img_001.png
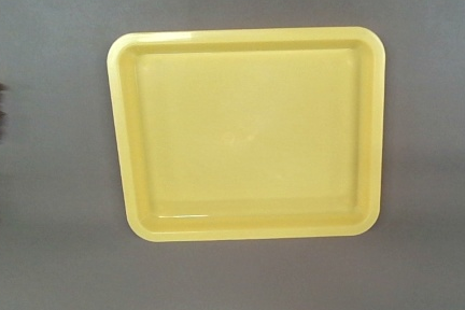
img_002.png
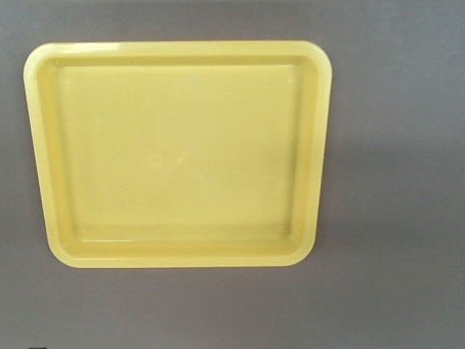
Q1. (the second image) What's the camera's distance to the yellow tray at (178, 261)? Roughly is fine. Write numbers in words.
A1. Fifty centimetres.

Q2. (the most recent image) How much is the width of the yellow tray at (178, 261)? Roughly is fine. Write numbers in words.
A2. Thirty-three centimetres.

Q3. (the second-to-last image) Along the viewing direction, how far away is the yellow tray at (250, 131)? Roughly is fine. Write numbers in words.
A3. Fifty-four centimetres.

